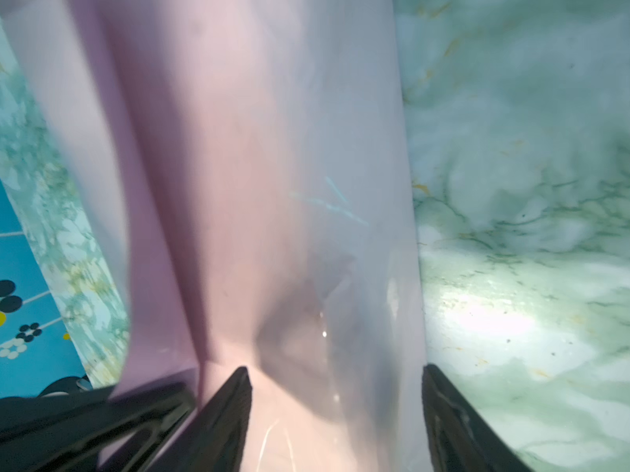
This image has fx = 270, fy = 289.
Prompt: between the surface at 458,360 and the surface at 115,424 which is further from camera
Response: The surface at 458,360.

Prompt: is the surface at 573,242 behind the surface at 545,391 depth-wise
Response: No.

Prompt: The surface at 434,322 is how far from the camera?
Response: 14.1 cm.

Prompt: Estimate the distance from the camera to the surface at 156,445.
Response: 10.9 cm.

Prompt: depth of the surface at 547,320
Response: 11.2 cm.

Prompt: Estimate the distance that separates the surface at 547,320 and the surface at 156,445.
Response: 17.1 cm.

